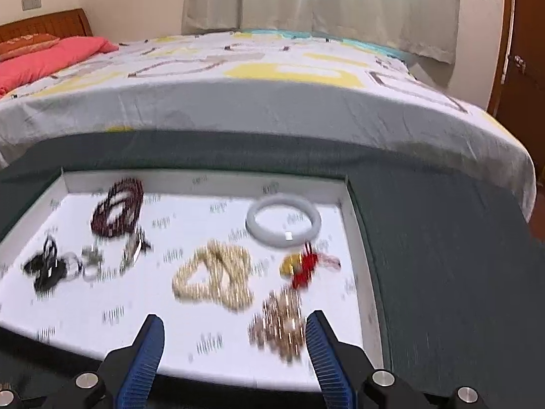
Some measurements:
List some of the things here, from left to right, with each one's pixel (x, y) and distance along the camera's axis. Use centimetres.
- dark red bead bracelet: [127, 193]; 32.0 cm
- pearl necklace: [229, 266]; 24.0 cm
- white jade bangle: [272, 239]; 25.5 cm

